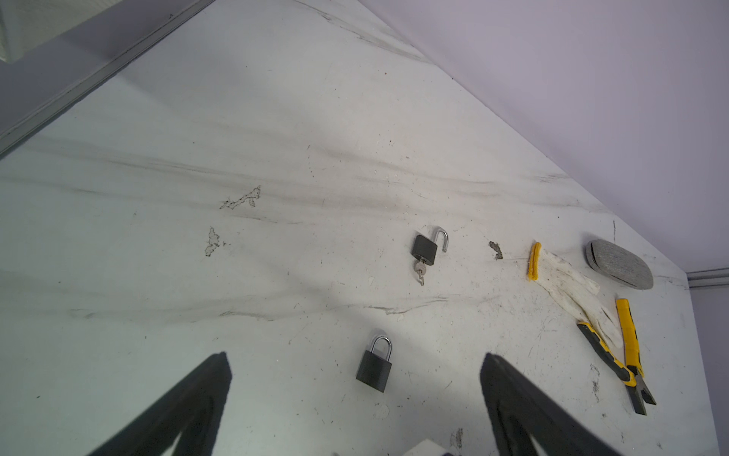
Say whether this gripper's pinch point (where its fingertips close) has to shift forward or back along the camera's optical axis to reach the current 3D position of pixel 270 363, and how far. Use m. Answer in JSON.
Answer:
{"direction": "forward", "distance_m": 0.154}

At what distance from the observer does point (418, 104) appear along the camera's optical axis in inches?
17.36

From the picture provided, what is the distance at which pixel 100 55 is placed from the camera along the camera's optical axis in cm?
28.0

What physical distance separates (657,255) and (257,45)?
3.051 feet

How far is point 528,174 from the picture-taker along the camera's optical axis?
0.502 metres

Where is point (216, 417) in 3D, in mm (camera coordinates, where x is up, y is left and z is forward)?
(-60, 48, 86)

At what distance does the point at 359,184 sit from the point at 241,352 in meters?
0.225

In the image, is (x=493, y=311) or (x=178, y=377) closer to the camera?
(x=178, y=377)

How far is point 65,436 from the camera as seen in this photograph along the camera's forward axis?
0.612ft

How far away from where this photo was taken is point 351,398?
265 millimetres

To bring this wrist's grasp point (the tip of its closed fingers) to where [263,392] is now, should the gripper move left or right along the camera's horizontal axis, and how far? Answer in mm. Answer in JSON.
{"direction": "left", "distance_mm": 87}

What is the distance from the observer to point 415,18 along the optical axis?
47.9 centimetres

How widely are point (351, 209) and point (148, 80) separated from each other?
0.263m

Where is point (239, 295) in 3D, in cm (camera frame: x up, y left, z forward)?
(-6.6, 11.8, 25.5)

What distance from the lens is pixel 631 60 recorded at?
1.329ft

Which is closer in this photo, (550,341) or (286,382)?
(286,382)

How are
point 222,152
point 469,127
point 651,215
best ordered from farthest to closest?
point 651,215, point 469,127, point 222,152

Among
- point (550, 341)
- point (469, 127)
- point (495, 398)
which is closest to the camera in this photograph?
point (495, 398)

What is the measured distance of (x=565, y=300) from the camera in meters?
0.421

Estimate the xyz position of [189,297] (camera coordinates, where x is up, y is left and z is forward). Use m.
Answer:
(-0.064, 0.158, 0.239)

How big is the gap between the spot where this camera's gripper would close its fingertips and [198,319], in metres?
0.207

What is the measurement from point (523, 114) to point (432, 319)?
0.453 m

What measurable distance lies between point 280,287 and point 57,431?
17.9cm

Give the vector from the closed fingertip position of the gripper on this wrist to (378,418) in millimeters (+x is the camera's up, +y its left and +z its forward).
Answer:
(-139, -22, 175)

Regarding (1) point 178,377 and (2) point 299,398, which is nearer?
(1) point 178,377

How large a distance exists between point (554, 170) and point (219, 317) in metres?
0.649

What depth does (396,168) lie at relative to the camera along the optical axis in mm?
380
